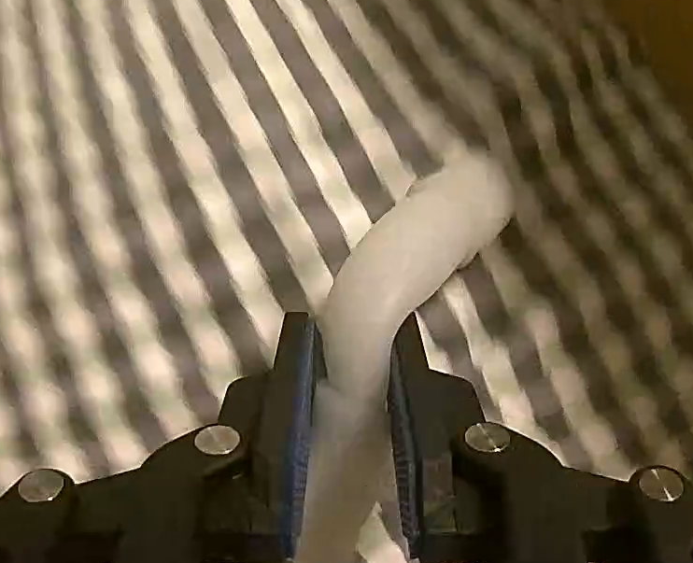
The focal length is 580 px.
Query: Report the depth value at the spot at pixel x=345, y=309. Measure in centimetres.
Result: roughly 12.4 cm
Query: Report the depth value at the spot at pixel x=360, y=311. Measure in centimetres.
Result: roughly 12.3 cm
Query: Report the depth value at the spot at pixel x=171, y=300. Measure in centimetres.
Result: roughly 17.0 cm
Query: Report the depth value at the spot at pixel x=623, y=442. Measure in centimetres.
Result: roughly 16.0 cm
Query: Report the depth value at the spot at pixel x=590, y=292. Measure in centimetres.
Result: roughly 17.4 cm
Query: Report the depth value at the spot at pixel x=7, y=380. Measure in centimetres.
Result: roughly 15.9 cm
